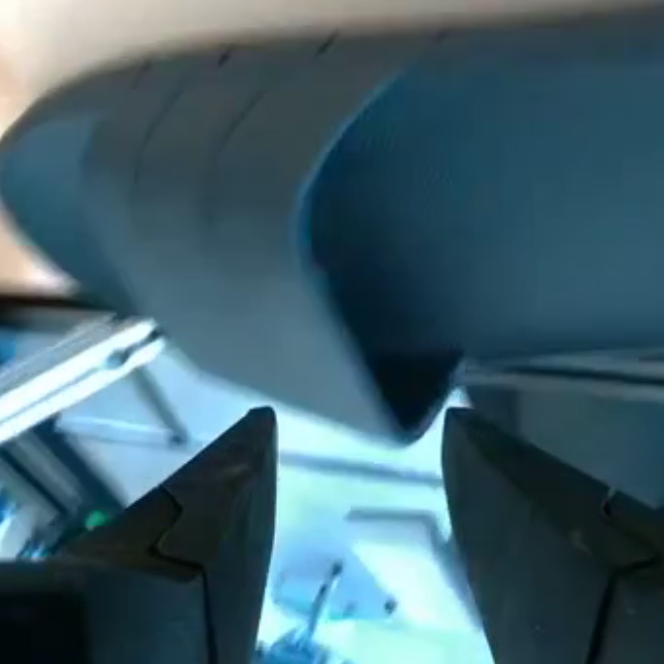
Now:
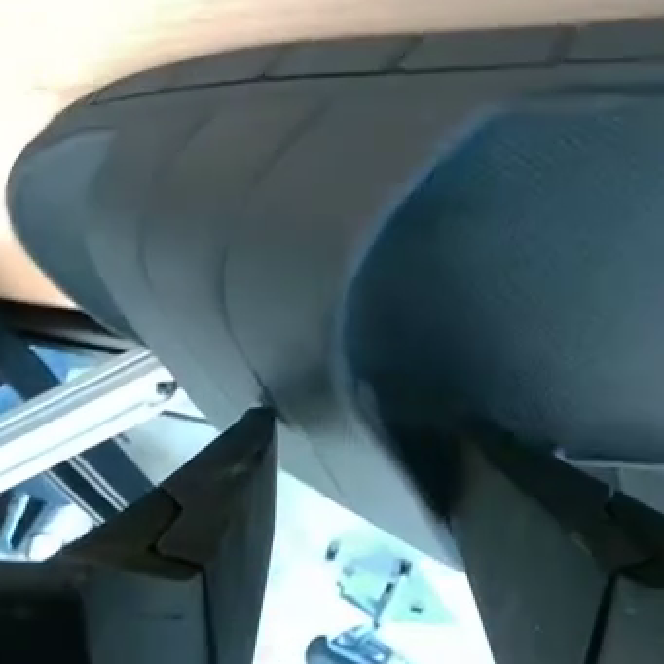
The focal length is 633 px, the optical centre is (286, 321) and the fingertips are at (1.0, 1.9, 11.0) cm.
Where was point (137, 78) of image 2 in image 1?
[104, 70]
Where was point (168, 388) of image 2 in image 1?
[122, 355]
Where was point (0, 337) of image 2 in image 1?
out of view
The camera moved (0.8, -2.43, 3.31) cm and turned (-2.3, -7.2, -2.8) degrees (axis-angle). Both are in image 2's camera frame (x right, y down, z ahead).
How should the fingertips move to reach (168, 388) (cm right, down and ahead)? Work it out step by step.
Match in image 1: (122, 355)
Lens distortion: small
Without the rotation = (122, 355) rotated by (2.3, 7.2, 2.8) degrees = (204, 323)
Disparity in y = 323 - 388 = -65 px
Pixels from centre = 323 - 321 = 2 px
Depth = (focal length * move down - pixels from centre * move ahead) / disparity = (633 * (-2.43) - 2 * 3.31) / (-65) = (-1538.19 - 6.62) / (-65) = -1544.81 / (-65) = 23.8 cm
Right of the camera = (x - centre x) * depth / focal length = (168 - 286) * 23.8 / 633 = -4.4 cm
Down from the camera = (y - centre y) * depth / focal length = (388 - 321) * 23.8 / 633 = 2.5 cm
From the fingertips = (right, down, depth) - fingertips = (-4.4, 2.5, 23.8) - (1.0, 1.9, 11.0) = (-5.4, 0.6, 12.8) cm
Between the fingers? no
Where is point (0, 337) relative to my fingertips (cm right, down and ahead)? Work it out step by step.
Match in image 1: out of view, so can't triangulate
Depth by eye ~ 29.1 cm
Right of the camera = (x - centre x) * depth / focal length = (0 - 286) * 29.1 / 633 = -13.1 cm
Down from the camera = (y - centre y) * depth / focal length = (337 - 321) * 29.1 / 633 = 0.7 cm
From the fingertips = (right, down, depth) - fingertips = (-13.1, 0.7, 29.1) - (1.0, 1.9, 11.0) = (-14.1, -1.2, 18.1) cm
Between the fingers? no
